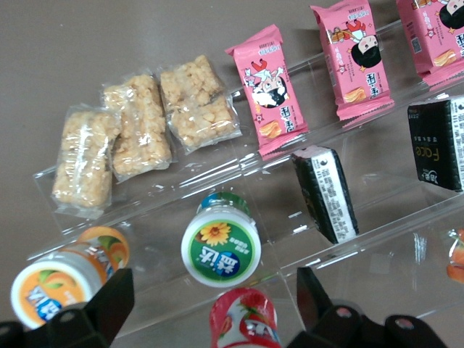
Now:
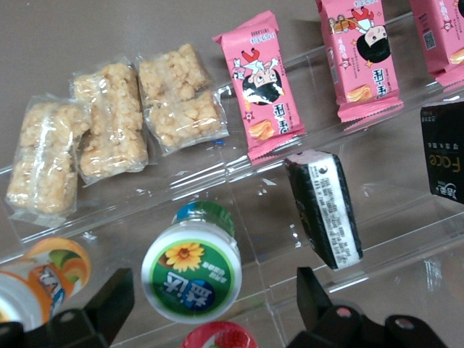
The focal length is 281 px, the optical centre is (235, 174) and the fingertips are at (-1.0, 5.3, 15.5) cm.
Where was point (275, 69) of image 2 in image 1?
[281, 76]
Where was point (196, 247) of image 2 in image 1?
[224, 226]
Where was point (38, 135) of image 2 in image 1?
[77, 140]
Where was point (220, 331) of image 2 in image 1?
[243, 294]
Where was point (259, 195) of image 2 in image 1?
[270, 185]
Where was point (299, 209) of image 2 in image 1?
[304, 195]
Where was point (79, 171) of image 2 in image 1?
[113, 170]
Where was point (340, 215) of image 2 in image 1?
[339, 199]
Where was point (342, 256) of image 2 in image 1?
[341, 232]
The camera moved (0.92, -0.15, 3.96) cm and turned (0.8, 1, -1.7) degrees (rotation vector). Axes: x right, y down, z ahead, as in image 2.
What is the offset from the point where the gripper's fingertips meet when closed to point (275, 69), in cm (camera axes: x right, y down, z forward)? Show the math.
In image 1: (281, 76)
Lens distortion: small
With the camera's turn undone = (281, 76) rotated by (-0.8, -1, 1.7) degrees = (279, 82)
Shift in y = 82 - 69 = 13 px
Pixels from centre = 82 - 174 = -92 px
Depth = (focal length * move down - pixels from centre * move ahead) / shift = (281 * (-0.15) - (-92) * 3.96) / 13 = (-42.15 - (-364.32)) / 13 = 322.17 / 13 = 24.8 cm
Right of the camera ~ 3.6 cm
Down from the camera ~ -9.4 cm
From the fingertips = (right, down, depth) - fingertips = (3.6, -9.4, 24.8) - (-1.0, 5.3, 15.5) = (4.6, -14.7, 9.3) cm
Is that point where the fingertips would close? no
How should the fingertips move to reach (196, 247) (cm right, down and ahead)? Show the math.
In image 1: (224, 226)
Lens distortion: small
With the camera's turn undone = (224, 226) rotated by (-0.8, -1, 1.7) degrees = (217, 230)
Shift in x = 217 - 196 = 21 px
Pixels from centre = 217 - 235 = -18 px
Depth = (focal length * move right - pixels from centre * move ahead) / shift = (281 * 0.92 - (-18) * 3.96) / 21 = (258.52 - (-71.28)) / 21 = 329.8 / 21 = 15.7 cm
Right of the camera = (x - centre x) * depth / focal length = (196 - 235) * 15.7 / 281 = -2.2 cm
Down from the camera = (y - centre y) * depth / focal length = (247 - 174) * 15.7 / 281 = 4.1 cm
From the fingertips = (right, down, depth) - fingertips = (-2.2, 4.1, 15.7) - (-1.0, 5.3, 15.5) = (-1.2, -1.2, 0.2) cm
Is that point where the fingertips would close? maybe
